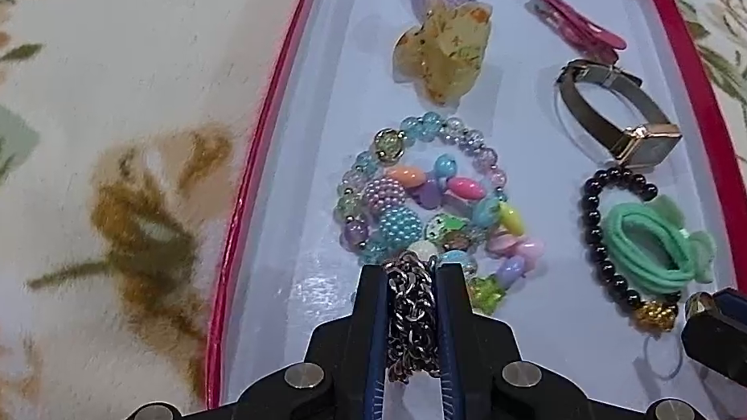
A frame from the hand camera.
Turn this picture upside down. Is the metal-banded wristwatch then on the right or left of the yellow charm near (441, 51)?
Left.
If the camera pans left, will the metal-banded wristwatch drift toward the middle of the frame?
No.
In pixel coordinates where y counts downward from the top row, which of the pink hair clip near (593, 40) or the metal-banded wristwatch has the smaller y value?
The pink hair clip.
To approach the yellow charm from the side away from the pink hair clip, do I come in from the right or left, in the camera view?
Left.
